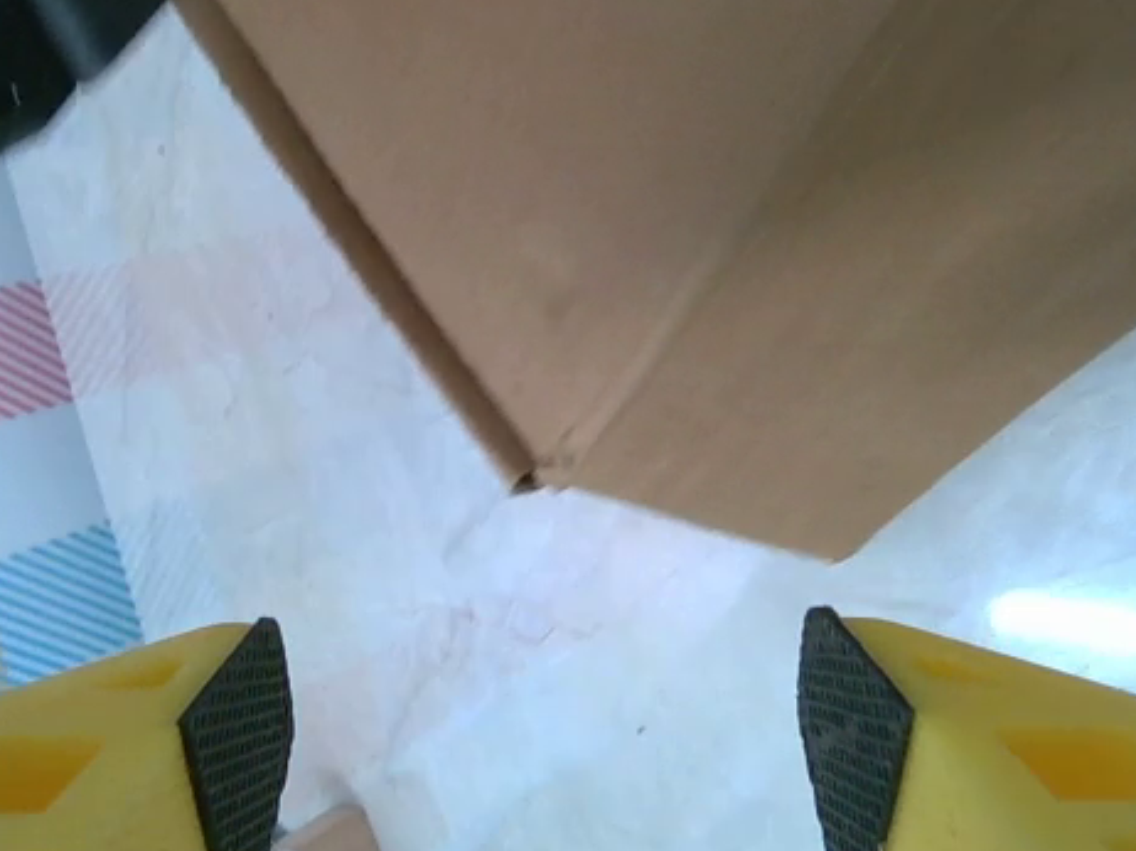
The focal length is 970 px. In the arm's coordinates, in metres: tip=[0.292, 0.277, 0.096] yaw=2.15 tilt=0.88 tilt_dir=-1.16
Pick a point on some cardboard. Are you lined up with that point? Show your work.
Cardboard: at (770, 82)
Where the gripper would land if lowered straight down: (942, 437)
Offset right in the image ≈ -0.003 m
Offset up in the image ≈ 0.052 m
Image right, in the arm's axes = (cos(yaw), sin(yaw)) = (cos(2.15), sin(2.15)) = (-0.547, 0.837)
Image up, in the arm's axes = (-sin(yaw), cos(yaw)) = (-0.837, -0.547)
Move = offset right * image right + offset up * image up = -0.003 * (-0.547, 0.837) + 0.052 * (-0.837, -0.547) = (-0.042, -0.031) m
Target = tip + move = (0.292, 0.277) + (-0.042, -0.031) = (0.250, 0.246) m
Length of the move = sqrt((-0.042)^2 + (-0.031)^2) = 0.052 m
Lined up (within 0.02 m)? 0.052 >= 0.02, so no
